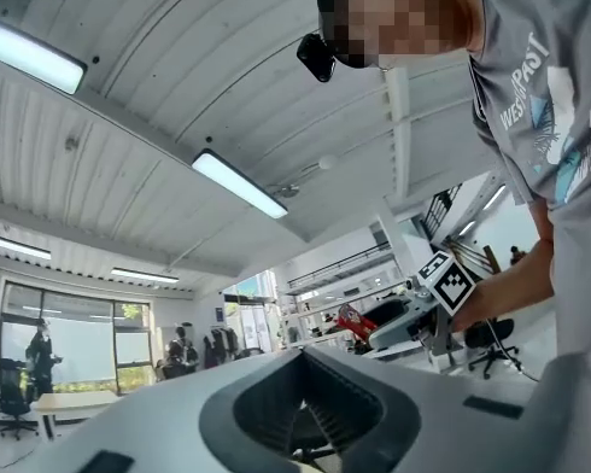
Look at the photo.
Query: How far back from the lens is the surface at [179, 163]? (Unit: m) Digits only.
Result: 1.50
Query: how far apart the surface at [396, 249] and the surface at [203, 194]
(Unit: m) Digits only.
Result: 3.17
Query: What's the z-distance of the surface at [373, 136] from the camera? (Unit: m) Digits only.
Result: 2.12
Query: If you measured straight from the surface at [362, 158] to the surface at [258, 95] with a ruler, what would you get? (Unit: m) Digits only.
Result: 1.62
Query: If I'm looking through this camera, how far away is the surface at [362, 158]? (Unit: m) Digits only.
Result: 2.44
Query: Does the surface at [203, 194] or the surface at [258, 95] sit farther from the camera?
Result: surface at [203, 194]
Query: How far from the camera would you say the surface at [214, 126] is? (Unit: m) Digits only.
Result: 1.59
